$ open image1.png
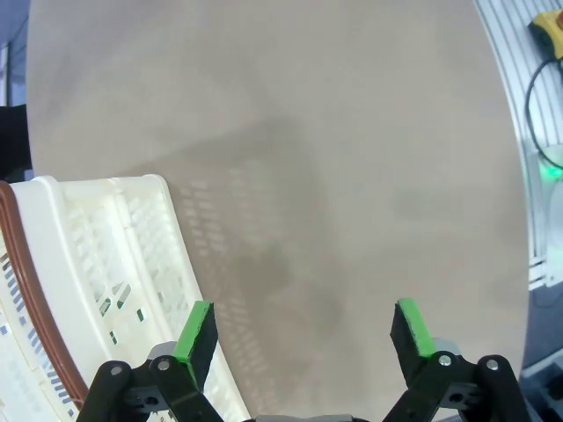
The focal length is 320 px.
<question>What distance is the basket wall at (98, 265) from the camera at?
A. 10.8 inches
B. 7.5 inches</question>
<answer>B. 7.5 inches</answer>
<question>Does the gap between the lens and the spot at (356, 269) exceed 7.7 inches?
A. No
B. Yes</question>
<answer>B. Yes</answer>
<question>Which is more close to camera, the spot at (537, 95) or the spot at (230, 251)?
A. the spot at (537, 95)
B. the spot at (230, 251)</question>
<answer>B. the spot at (230, 251)</answer>
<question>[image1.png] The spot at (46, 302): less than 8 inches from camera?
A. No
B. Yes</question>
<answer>B. Yes</answer>
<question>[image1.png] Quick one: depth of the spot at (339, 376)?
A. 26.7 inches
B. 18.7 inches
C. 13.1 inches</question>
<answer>C. 13.1 inches</answer>
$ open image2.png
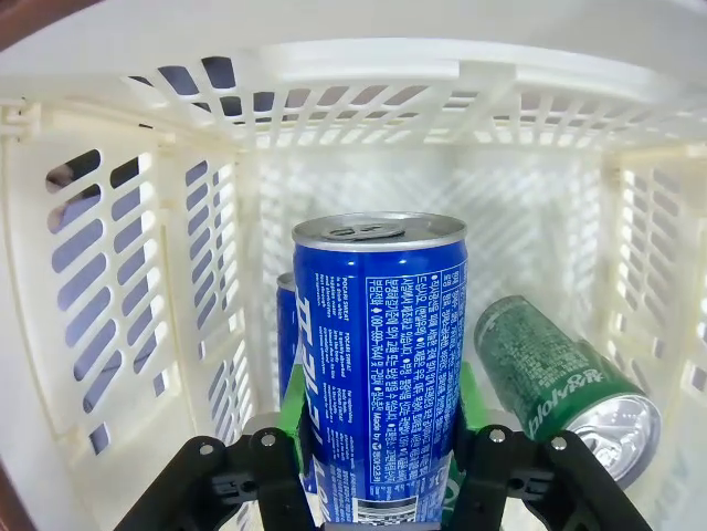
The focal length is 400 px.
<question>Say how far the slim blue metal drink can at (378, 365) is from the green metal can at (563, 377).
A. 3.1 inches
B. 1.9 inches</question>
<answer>A. 3.1 inches</answer>
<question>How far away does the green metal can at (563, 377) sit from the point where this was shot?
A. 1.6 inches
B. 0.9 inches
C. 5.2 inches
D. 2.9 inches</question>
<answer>C. 5.2 inches</answer>
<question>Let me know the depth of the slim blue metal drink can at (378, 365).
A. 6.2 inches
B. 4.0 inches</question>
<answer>B. 4.0 inches</answer>
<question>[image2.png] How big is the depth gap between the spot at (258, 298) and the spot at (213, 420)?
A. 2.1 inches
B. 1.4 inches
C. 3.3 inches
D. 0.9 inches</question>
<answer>A. 2.1 inches</answer>
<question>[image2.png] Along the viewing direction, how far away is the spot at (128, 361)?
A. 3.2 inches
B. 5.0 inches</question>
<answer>B. 5.0 inches</answer>
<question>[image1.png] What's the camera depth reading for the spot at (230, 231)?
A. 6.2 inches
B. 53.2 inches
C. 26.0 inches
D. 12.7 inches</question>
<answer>D. 12.7 inches</answer>
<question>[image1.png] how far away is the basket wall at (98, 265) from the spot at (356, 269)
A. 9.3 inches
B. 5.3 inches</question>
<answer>A. 9.3 inches</answer>
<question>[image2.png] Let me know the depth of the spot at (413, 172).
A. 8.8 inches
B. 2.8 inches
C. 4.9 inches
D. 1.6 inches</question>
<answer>A. 8.8 inches</answer>
